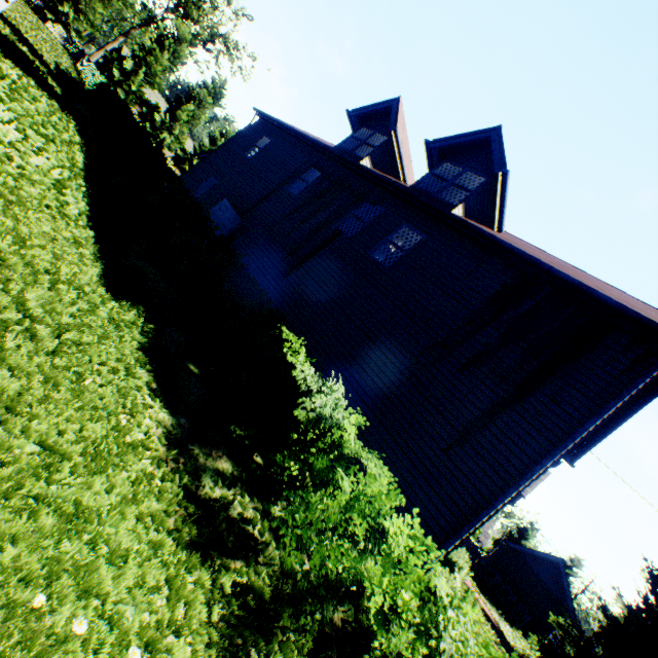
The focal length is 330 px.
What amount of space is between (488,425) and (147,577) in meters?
6.56

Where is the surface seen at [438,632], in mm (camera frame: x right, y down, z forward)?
(896, 2487, 2693)

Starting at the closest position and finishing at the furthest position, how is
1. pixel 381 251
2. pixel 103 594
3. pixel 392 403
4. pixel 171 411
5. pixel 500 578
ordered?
pixel 103 594, pixel 171 411, pixel 392 403, pixel 381 251, pixel 500 578

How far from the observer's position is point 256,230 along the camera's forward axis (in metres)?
13.2

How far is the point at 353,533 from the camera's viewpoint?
3129 millimetres

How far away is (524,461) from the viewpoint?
6332 millimetres

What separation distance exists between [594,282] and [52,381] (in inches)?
515

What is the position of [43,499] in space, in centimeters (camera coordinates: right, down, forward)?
(-163, 97, 187)

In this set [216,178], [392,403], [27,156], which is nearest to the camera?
[27,156]

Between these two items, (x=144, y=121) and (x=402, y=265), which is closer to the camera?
(x=402, y=265)

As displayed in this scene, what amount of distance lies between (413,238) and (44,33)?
29846mm

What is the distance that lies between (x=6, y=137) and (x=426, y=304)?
8.37 meters

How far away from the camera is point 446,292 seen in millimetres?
8758

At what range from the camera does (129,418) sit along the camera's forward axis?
2.94 meters

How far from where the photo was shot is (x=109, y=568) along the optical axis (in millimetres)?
1954

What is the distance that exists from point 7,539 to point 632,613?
103 feet

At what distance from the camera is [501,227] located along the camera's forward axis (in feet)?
36.8

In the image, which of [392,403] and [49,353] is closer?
[49,353]

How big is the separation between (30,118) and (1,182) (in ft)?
11.5

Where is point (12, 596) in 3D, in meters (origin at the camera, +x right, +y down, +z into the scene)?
(-1.40, 1.18, 1.46)

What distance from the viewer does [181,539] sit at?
8.40ft

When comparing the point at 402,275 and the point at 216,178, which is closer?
the point at 402,275

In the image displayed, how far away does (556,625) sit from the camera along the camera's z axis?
20.8 m
